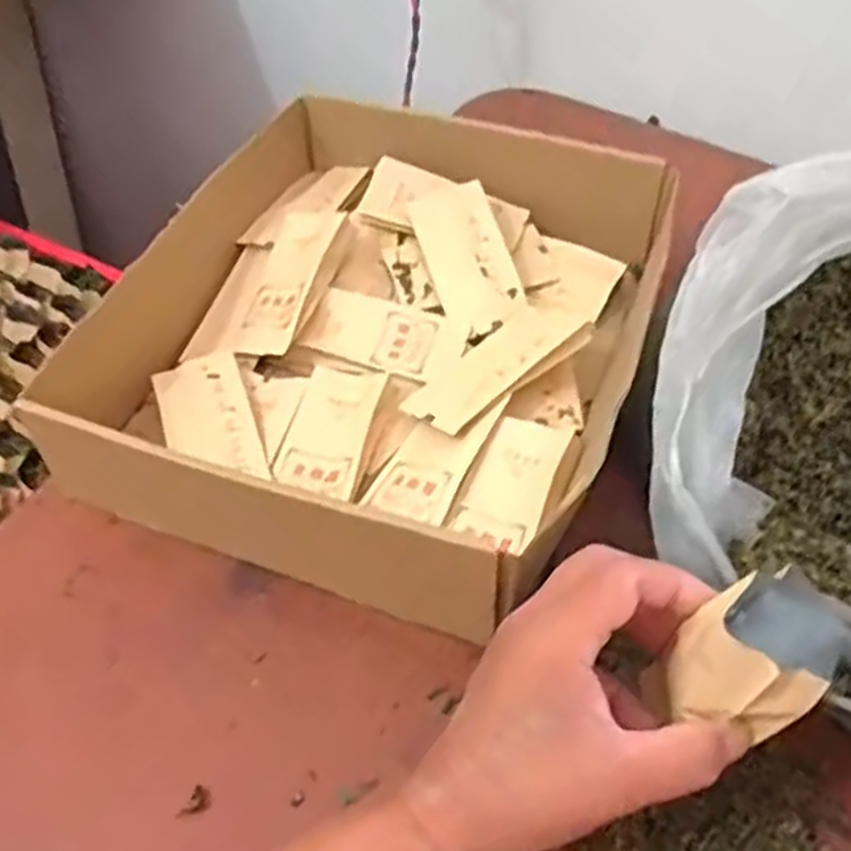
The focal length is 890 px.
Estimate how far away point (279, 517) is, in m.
0.509
